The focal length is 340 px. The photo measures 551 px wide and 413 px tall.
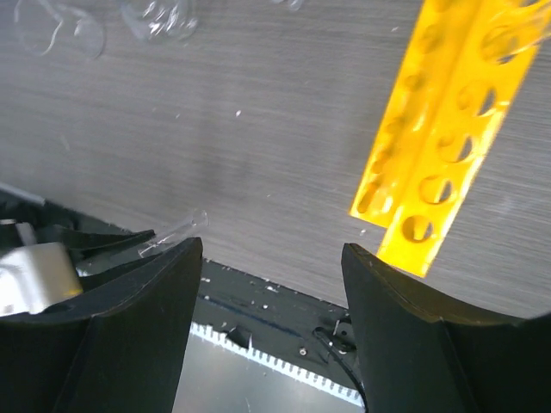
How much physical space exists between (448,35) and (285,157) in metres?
0.182

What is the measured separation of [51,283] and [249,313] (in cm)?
28.2

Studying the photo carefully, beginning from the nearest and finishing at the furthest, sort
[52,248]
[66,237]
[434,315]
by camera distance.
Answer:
1. [434,315]
2. [52,248]
3. [66,237]

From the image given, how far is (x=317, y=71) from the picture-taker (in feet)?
1.077

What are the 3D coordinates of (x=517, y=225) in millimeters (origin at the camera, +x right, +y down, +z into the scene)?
(219, 18, 303)

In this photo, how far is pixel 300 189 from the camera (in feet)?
1.210

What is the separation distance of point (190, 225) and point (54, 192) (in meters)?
0.246

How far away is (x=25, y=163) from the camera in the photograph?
1.699 ft

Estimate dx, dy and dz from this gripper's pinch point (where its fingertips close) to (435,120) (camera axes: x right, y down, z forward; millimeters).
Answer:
(109, -75, 75)

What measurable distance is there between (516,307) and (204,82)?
1.297 ft

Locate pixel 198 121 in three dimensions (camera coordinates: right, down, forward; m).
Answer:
(-0.091, -0.098, 0.390)

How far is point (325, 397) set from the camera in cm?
43.4

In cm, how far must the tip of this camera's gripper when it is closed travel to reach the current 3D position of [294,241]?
24.2

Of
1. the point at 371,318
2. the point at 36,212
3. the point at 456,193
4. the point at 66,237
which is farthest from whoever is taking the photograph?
the point at 36,212

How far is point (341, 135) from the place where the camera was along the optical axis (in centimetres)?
33.7

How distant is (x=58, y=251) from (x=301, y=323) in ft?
0.953

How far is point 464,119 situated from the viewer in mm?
215

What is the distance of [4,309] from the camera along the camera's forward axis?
18.3 cm

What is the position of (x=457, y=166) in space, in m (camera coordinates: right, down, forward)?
(0.121, -0.027, 0.225)

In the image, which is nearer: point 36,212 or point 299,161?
point 299,161

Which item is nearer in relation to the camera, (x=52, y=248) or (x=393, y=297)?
(x=393, y=297)

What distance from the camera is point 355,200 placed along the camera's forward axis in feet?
1.128

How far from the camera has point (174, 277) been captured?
10.8 centimetres

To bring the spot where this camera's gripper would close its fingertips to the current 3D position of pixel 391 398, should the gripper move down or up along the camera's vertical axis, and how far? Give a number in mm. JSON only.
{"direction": "down", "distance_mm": 31}

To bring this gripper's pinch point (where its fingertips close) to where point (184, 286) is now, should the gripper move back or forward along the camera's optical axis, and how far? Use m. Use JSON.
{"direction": "back", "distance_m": 0.029}

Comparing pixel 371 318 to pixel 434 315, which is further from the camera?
pixel 371 318

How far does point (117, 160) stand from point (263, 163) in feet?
0.695
